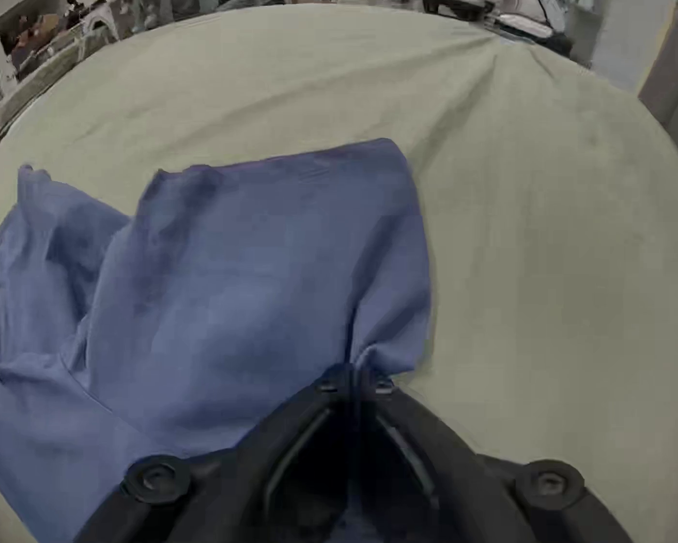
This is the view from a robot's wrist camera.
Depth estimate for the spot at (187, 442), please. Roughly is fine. 10 cm
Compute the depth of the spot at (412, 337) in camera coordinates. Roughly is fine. 11 cm
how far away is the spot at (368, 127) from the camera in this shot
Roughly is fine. 19 cm
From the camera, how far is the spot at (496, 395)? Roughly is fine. 11 cm
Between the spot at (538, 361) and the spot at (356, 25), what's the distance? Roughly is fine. 51 cm
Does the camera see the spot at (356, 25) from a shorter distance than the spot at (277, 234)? no
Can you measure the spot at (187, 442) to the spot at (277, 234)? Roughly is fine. 11 cm
